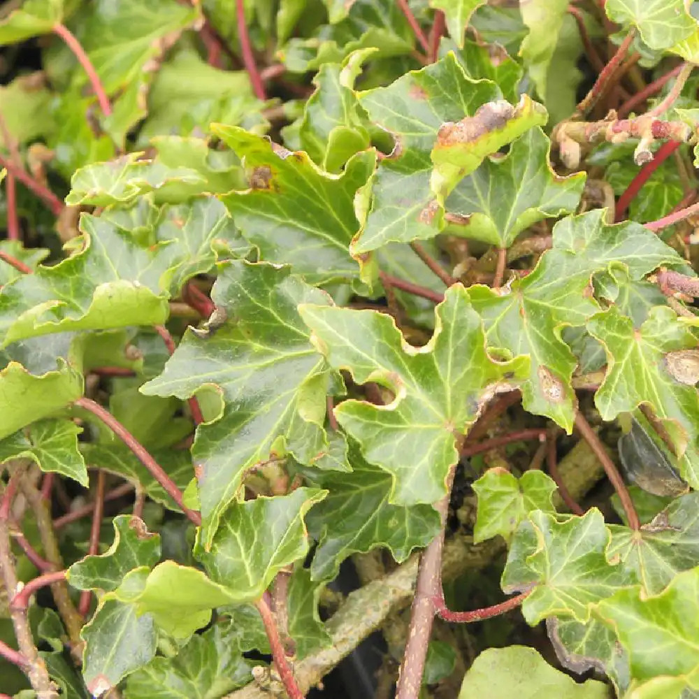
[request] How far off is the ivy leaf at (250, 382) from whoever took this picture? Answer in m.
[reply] 0.298 m.
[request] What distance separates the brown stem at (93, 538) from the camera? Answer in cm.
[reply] 34.0 cm.
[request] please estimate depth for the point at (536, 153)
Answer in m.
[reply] 0.310 m.
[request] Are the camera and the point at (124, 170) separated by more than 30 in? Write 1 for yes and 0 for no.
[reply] 0
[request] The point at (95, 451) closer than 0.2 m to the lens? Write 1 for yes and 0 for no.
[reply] 0
